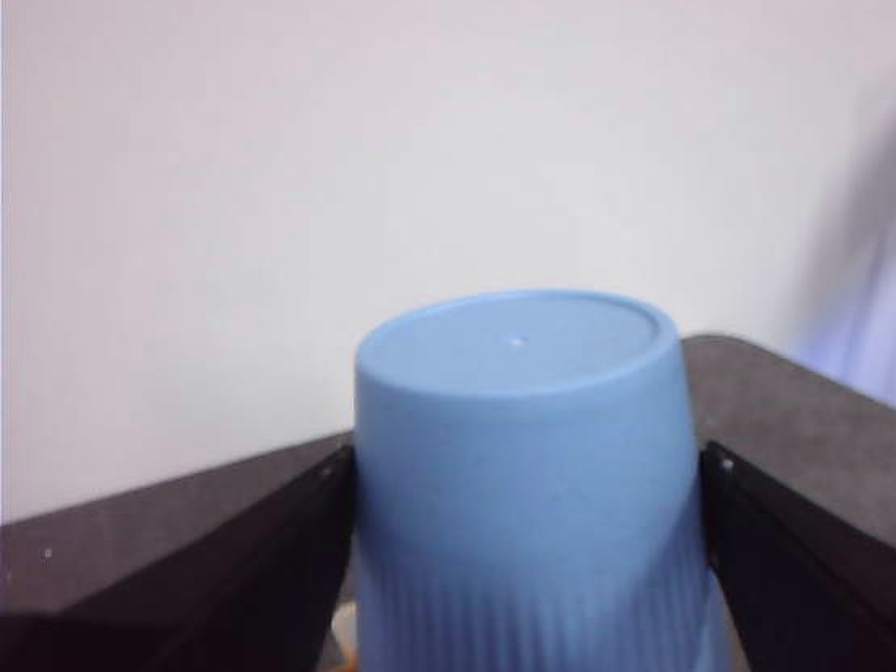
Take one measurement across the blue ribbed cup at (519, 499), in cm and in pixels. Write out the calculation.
Physical span ≈ 5.7 cm
Endpoints: (359, 501), (700, 497)
Apparent span = √((700 - 359)² + (501 - 497)²) = 341 px
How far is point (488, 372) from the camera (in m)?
0.11
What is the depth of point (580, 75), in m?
0.70
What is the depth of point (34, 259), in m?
0.53
